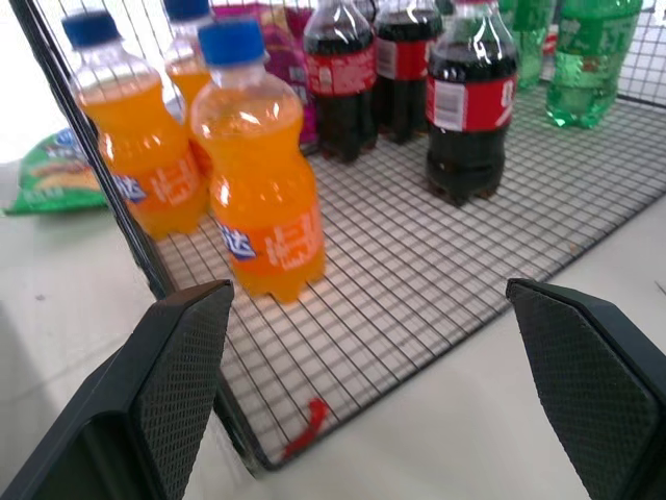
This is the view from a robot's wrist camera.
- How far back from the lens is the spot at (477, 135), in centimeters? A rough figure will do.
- 28 centimeters.
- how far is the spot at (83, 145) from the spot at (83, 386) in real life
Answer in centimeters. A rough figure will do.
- 8 centimeters.
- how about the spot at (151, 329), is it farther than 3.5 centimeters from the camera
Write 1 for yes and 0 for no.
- 1
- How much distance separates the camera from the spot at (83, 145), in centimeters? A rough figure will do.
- 12 centimeters.
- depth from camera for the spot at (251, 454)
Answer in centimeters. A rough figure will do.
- 19 centimeters.
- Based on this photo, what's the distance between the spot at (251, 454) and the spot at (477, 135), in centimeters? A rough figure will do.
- 24 centimeters.
